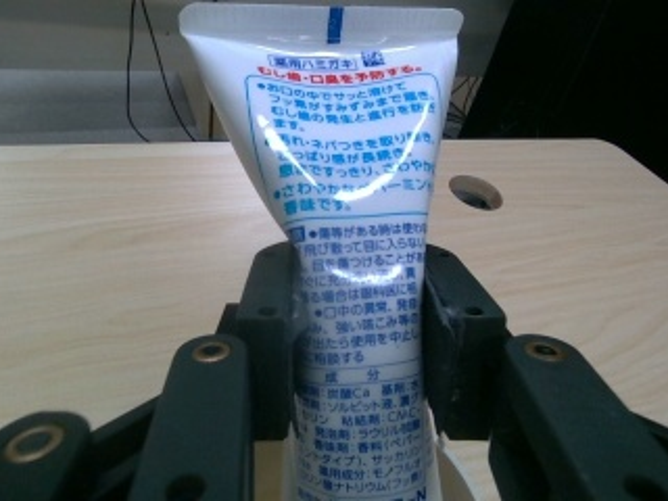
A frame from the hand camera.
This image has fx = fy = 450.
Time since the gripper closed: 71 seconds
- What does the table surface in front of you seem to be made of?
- It seems to be made of light-coloured wood or a wood-look laminate.
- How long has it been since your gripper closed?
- 71 seconds
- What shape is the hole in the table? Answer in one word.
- Round
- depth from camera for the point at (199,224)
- 0.305 m
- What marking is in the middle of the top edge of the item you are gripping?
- A small dark blue bar
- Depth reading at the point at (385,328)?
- 0.082 m
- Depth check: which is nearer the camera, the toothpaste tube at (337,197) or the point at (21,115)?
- the toothpaste tube at (337,197)
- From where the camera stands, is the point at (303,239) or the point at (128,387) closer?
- the point at (303,239)
